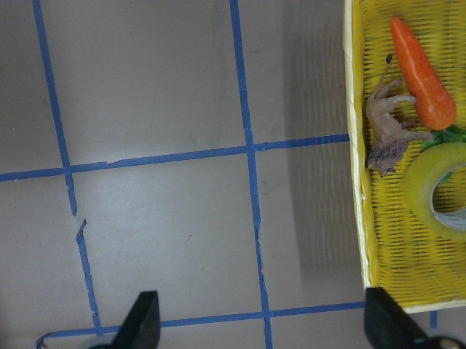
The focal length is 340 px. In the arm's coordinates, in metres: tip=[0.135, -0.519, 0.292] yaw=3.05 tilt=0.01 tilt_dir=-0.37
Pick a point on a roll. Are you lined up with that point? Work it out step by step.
Roll: at (440, 159)
Going straight down, the gripper lands at: (246, 193)
Offset right in the image ≈ 0.220 m
Offset up in the image ≈ 0.045 m
Image right, in the arm's axes = (cos(yaw), sin(yaw)) = (cos(3.05), sin(3.05)) = (-0.996, 0.091)
Image up, in the arm's axes = (-sin(yaw), cos(yaw)) = (-0.091, -0.996)
Move = offset right × image right + offset up × image up = 0.220 × (-0.996, 0.091) + 0.045 × (-0.091, -0.996) = (-0.223, -0.025) m
Goal = tip + move = (0.135, -0.519) + (-0.223, -0.025) = (-0.088, -0.544) m
Length of the move = √((-0.223)² + (-0.025)²) = 0.224 m
Lined up (within 0.02 m)? 0.224 ≥ 0.02, so no
